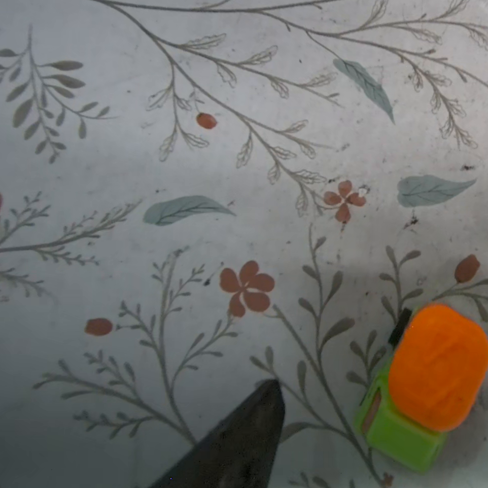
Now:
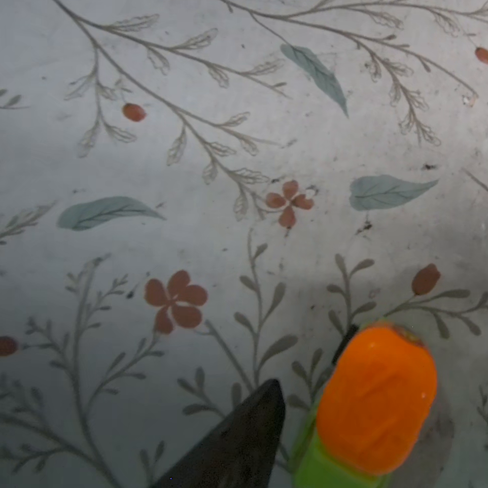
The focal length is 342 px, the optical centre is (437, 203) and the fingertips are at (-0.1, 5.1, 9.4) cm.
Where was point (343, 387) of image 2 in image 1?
[413, 355]
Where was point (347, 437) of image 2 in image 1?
[418, 397]
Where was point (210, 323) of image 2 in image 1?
[277, 307]
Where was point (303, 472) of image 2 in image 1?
[374, 432]
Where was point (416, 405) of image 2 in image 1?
[475, 370]
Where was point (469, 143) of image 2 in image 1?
out of view
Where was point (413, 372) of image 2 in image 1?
[471, 342]
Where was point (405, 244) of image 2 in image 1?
[447, 237]
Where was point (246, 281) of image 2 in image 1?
[308, 270]
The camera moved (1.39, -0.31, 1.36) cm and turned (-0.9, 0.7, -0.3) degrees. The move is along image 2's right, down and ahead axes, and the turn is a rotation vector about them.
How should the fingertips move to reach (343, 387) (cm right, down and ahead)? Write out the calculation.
Match in image 1: (413, 355)
Lens distortion: small
Corrected for the turn = (413, 355) rotated by (0.9, -0.7, 0.3) degrees = (408, 349)
Disparity in x = 408 - 343 = 65 px
Pixels from centre = 408 - 437 = -29 px
Depth = (focal length * move right - pixels from centre * move ahead) / disparity = (342 * 1.39 - (-29) * 1.36) / 65 = (475.38 - (-39.44)) / 65 = 514.82 / 65 = 7.9 cm
Right of the camera: about -2.2 cm
Down from the camera: about 4.0 cm
From the fingertips = (right, down, depth) - fingertips = (-2.2, 4.0, 7.9) - (-0.1, 5.1, 9.4) = (-2.1, -1.1, -1.5) cm
Between the fingers? maybe
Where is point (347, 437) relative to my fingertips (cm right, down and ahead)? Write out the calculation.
Match in image 1: (418, 397)
Lens distortion: small
Corrected for the turn = (418, 397) rotated by (0.9, -0.7, 0.3) degrees = (413, 390)
Disparity in x = 413 - 347 = 66 px
Pixels from centre = 413 - 437 = -24 px
Depth = (focal length * move right - pixels from centre * move ahead) / disparity = (342 * 1.39 - (-24) * 1.36) / 66 = (475.38 - (-32.64)) / 66 = 508.02 / 66 = 7.7 cm
Right of the camera: about -2.0 cm
Down from the camera: about 4.9 cm
From the fingertips = (right, down, depth) - fingertips = (-2.0, 4.9, 7.7) - (-0.1, 5.1, 9.4) = (-1.9, -0.2, -1.7) cm
Between the fingers? yes
